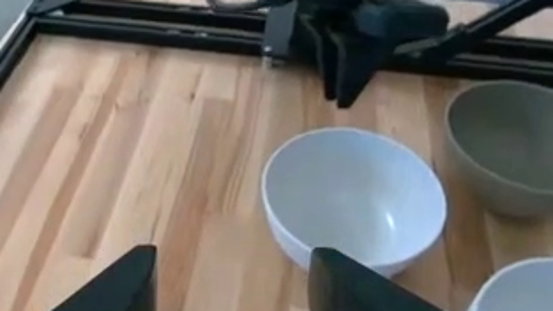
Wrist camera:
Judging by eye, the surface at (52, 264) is 49 cm from the camera.
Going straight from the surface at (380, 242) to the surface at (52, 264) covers 30 cm.
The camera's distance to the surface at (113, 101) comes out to 66 cm.
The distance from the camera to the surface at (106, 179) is 57 cm.
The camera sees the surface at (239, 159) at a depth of 61 cm.
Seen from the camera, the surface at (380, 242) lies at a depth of 54 cm.
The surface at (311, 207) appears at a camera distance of 54 cm.
